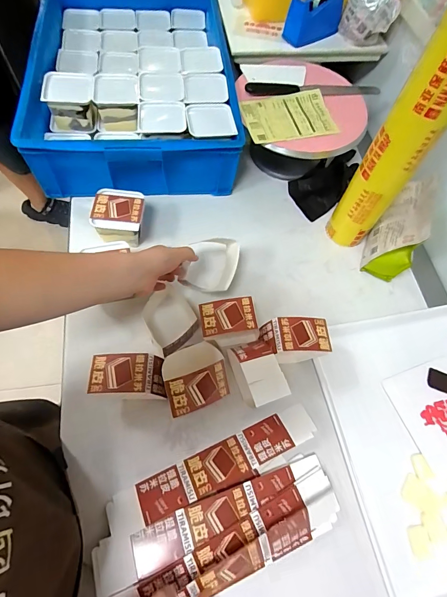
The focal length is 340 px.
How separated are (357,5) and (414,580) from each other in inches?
44.35

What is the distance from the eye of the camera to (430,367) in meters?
0.648

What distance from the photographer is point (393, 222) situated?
0.685m

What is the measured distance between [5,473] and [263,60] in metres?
0.921

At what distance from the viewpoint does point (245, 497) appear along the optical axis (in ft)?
1.723

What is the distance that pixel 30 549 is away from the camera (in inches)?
12.27

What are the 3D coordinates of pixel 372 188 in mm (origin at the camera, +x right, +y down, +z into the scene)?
(265, -196, 606)

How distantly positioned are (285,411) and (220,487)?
0.166 metres

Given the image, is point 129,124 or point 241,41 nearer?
point 129,124

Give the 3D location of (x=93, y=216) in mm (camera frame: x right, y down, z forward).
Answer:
(-250, -156, 641)

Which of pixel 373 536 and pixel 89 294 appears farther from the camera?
pixel 373 536

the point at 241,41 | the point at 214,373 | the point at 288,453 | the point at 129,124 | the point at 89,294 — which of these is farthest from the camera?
the point at 241,41

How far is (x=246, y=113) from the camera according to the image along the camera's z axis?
70.9 cm

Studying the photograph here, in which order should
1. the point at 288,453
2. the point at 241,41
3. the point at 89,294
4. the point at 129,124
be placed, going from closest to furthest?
the point at 89,294, the point at 288,453, the point at 129,124, the point at 241,41

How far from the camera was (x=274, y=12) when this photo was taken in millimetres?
821

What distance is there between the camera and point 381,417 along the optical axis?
606mm

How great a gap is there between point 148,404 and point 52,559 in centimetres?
26.4

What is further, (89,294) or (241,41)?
(241,41)

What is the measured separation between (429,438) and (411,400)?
6.4cm

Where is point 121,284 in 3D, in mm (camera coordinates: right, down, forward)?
(-135, -19, 449)

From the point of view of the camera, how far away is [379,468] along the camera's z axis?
1.874 feet

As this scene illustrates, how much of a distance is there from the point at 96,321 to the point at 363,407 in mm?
504

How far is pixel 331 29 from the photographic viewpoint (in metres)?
0.813
